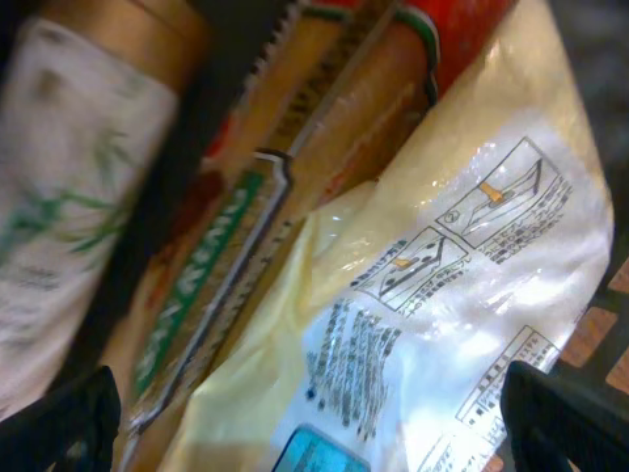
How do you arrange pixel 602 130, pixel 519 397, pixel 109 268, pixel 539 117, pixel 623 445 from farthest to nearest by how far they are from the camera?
pixel 602 130 → pixel 109 268 → pixel 539 117 → pixel 519 397 → pixel 623 445

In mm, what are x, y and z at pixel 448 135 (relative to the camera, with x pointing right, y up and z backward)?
(38, 29, -122)

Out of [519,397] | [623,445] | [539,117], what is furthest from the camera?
[539,117]

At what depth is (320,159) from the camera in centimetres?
13.0

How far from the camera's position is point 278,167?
0.431ft

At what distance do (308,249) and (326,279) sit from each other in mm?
10

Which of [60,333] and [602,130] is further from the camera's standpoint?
[602,130]

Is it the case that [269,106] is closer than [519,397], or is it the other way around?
[519,397]

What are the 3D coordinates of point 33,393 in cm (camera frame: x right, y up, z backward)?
(-9.4, -5.3, -14.1)

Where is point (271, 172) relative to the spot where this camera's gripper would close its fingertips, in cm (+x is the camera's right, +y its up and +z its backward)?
(-1.2, 5.4, -3.7)

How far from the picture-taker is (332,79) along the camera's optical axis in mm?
130

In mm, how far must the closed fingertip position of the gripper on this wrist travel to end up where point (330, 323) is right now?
34

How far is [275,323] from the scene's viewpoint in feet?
0.40

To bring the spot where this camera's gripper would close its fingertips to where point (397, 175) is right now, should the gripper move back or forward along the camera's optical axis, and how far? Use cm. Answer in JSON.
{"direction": "forward", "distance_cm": 3.0}

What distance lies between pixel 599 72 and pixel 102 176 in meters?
0.22

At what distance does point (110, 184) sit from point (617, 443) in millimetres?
139

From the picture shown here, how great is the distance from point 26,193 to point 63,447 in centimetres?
7.8

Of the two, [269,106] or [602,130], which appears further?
[602,130]

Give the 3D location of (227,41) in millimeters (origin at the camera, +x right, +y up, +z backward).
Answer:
(-36, 79, -173)

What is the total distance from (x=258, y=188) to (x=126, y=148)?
4.4cm

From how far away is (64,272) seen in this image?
0.440 feet

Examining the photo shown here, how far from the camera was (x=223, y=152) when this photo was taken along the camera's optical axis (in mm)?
143

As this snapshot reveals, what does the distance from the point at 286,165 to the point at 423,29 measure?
0.192 ft

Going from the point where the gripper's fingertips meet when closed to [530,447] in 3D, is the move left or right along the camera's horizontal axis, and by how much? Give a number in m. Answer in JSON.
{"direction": "right", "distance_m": 0.043}

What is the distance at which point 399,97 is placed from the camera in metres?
0.13

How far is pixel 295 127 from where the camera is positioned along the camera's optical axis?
0.432 feet

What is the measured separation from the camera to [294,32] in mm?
138
